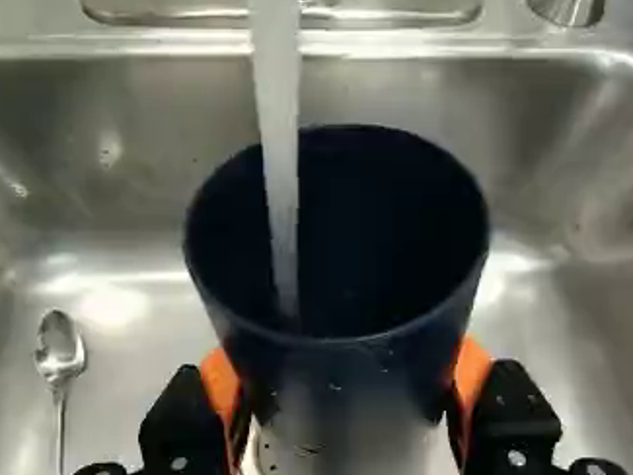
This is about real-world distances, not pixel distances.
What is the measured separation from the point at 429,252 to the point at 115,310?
32.7cm

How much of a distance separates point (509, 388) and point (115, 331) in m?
0.353

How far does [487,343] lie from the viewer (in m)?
0.404

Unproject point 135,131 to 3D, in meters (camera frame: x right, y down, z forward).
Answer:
(-0.124, -0.073, 0.331)

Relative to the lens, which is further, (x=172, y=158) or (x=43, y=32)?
(x=172, y=158)

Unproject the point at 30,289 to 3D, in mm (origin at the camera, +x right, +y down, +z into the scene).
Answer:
(-238, 44, 398)

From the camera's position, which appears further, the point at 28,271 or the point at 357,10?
the point at 28,271

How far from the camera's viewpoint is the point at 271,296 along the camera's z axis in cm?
17.6

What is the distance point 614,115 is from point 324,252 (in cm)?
26.4

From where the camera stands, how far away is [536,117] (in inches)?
13.32

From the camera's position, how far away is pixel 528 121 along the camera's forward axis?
341 millimetres

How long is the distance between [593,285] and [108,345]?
1.375 ft

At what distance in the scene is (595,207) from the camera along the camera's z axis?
36.7cm

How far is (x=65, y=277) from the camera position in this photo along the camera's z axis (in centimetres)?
40.8

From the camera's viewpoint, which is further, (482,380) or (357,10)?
(357,10)

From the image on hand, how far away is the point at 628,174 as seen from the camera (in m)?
0.333

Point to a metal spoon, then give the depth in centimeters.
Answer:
(57,359), 37.9 centimeters

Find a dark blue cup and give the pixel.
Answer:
(359, 374)

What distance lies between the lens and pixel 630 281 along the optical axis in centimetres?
34.9
